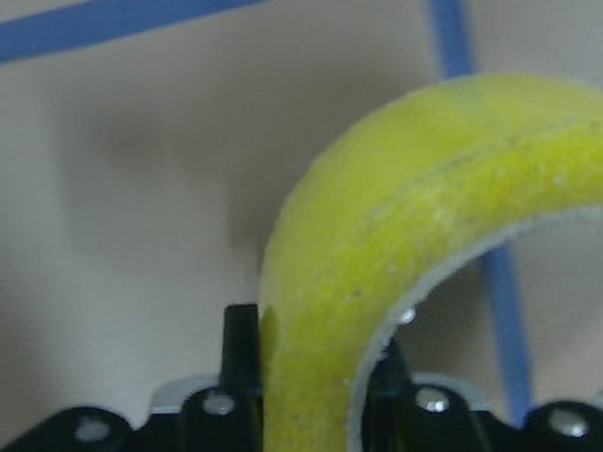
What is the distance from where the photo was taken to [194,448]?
0.337ft

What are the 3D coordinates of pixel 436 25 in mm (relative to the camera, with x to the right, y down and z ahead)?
(34, -51, 182)

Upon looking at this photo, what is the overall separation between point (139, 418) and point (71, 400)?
18 mm

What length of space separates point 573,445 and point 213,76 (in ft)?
0.361

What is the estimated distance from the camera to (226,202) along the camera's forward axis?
18.0 centimetres

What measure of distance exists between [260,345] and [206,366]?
0.191ft

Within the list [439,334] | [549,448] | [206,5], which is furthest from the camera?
[439,334]

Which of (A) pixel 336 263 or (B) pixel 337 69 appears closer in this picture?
(A) pixel 336 263

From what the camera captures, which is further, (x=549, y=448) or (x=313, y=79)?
(x=313, y=79)

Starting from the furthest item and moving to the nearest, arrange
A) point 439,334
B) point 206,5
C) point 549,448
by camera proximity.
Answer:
point 439,334 > point 206,5 > point 549,448

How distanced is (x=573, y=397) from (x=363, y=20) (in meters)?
0.130

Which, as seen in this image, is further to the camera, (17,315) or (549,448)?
(17,315)

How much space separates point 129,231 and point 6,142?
36 millimetres

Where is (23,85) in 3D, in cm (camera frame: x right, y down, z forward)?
(-6.4, -3.2, 15.9)

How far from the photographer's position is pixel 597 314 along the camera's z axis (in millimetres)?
220

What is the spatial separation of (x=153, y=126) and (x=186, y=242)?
0.030 metres

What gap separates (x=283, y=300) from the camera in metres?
0.129

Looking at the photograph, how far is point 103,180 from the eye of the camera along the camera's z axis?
170mm

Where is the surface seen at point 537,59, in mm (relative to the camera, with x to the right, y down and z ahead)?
(62, -44, 192)

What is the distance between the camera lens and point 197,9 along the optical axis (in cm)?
16.5

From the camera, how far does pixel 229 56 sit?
0.558ft

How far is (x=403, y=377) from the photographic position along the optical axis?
0.128 metres

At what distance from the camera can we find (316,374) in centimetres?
12.4
